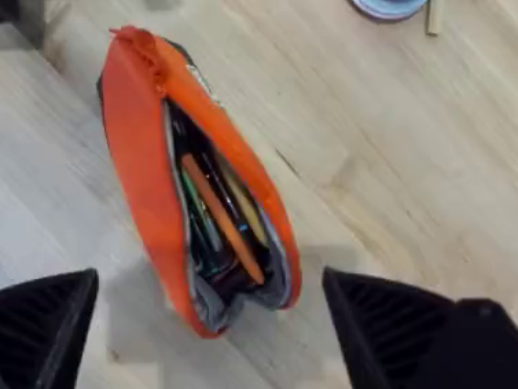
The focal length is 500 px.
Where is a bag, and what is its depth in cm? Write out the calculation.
Location: (150, 178)
Opposite edges: (133, 26), (243, 298)
Apparent size = √((243 − 133)² + (298 − 26)²) = 293 px
Actual size ≈ 21.0 cm
Distance = focal length × actual size / apparent size = 500 × 21.0 / 293 = 35.8 cm
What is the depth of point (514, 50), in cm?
42.9
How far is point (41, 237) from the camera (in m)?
0.405
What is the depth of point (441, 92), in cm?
42.5
